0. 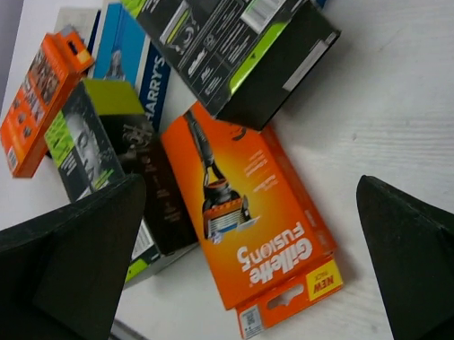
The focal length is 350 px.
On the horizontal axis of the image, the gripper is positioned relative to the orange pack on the right.
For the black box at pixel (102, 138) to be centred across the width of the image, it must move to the right.
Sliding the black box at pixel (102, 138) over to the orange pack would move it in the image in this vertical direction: up.
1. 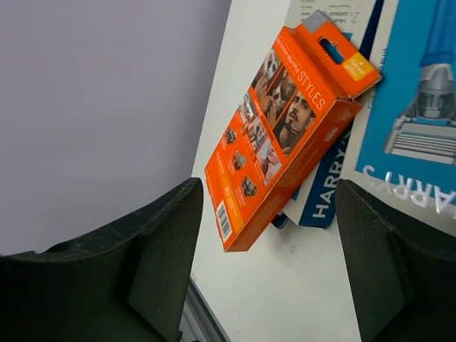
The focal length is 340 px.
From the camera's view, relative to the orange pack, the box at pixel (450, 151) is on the right.
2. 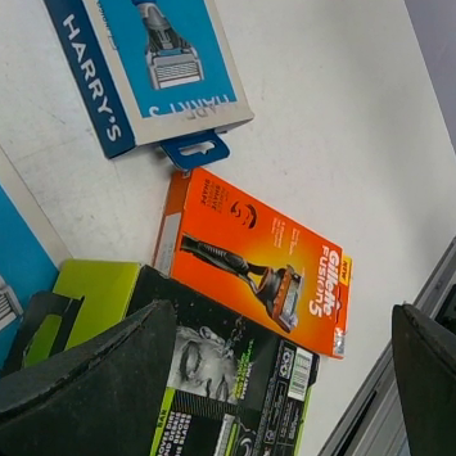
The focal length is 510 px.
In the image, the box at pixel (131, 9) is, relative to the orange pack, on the left.
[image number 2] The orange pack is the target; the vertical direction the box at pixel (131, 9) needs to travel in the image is down.
